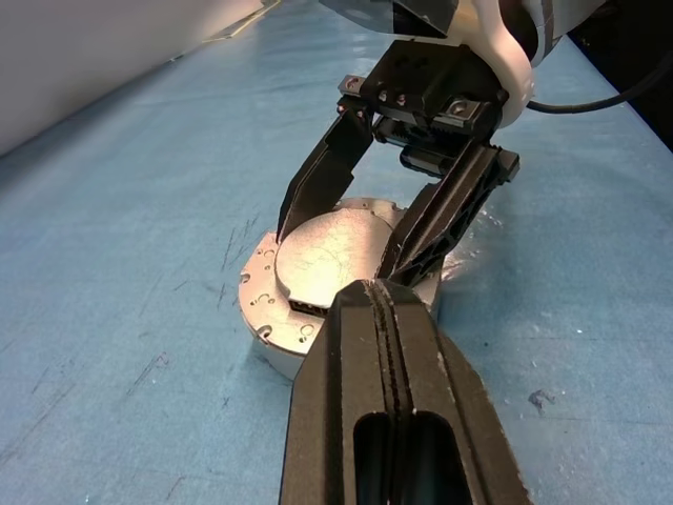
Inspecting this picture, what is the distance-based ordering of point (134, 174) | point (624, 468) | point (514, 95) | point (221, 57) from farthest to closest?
point (221, 57)
point (134, 174)
point (514, 95)
point (624, 468)

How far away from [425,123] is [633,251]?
132 millimetres

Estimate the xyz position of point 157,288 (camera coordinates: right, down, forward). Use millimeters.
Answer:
(-110, 17, 250)

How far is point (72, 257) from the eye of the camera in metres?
0.294

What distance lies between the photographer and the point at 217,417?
0.180 metres

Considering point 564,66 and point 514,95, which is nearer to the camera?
point 514,95

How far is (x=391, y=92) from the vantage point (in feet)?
0.553

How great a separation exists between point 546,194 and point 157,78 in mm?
596

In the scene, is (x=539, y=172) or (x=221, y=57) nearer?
(x=539, y=172)

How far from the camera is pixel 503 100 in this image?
0.544ft

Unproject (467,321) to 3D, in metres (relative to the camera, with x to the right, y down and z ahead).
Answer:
(0.061, 0.029, 0.193)

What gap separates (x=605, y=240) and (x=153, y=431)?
242 mm

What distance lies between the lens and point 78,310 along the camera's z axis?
250 mm

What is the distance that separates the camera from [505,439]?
6.2 centimetres

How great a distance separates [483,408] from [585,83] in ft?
1.304

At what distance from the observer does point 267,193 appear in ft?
1.018

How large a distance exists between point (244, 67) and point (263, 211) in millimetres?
375

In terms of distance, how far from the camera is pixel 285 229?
7.72 inches

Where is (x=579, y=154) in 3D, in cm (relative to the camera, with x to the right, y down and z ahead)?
(16.6, -7.3, 27.9)

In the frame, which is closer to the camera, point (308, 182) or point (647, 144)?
point (308, 182)

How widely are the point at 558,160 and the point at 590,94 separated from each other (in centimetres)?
11.7

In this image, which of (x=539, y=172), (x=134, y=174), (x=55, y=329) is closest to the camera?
(x=55, y=329)

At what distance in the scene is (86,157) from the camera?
43.1 cm
